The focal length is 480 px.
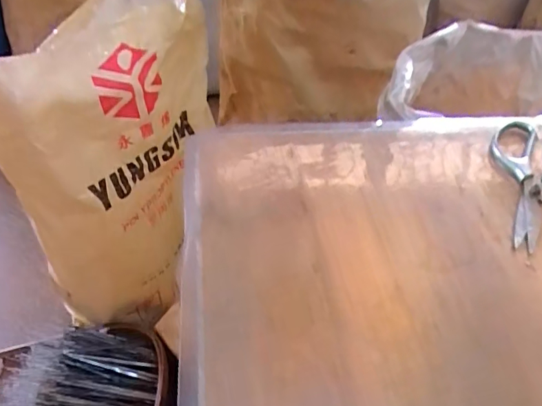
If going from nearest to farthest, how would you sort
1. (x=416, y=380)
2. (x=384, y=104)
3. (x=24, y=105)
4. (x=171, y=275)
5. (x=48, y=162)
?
(x=416, y=380) < (x=24, y=105) < (x=48, y=162) < (x=384, y=104) < (x=171, y=275)

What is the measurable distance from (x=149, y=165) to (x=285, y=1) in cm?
35.2

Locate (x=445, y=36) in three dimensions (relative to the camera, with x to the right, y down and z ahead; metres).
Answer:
(0.289, -0.276, 0.813)

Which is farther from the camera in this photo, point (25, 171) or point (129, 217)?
point (129, 217)

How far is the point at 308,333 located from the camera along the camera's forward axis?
0.338m

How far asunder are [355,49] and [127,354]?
0.702m

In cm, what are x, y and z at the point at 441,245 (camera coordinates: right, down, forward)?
(14.3, 3.6, 40.7)

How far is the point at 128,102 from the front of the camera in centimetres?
71.7

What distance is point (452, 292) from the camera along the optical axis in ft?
1.209

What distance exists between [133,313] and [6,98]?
47.9 cm

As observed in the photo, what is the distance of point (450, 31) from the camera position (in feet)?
2.665

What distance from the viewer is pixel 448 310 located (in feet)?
1.168

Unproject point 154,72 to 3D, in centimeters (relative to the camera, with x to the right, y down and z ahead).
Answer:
(-18.1, -20.2, 74.2)

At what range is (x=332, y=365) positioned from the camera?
12.56 inches

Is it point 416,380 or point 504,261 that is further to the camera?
point 504,261

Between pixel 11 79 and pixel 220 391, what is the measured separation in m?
0.490

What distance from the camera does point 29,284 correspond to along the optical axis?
109.1 cm

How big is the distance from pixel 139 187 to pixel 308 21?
40.4 cm

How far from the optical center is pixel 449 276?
0.381 metres

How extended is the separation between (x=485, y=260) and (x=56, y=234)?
24.86 inches

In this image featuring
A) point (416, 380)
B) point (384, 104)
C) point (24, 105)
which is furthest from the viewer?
point (384, 104)

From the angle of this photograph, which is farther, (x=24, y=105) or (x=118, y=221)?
(x=118, y=221)

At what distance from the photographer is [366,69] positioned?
954 mm
